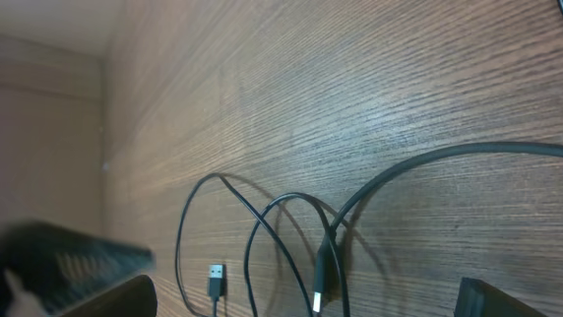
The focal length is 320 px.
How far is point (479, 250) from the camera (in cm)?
13.3
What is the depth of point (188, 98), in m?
0.37
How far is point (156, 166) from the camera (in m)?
0.45
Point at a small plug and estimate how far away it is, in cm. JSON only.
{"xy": [217, 284], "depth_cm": 30.1}
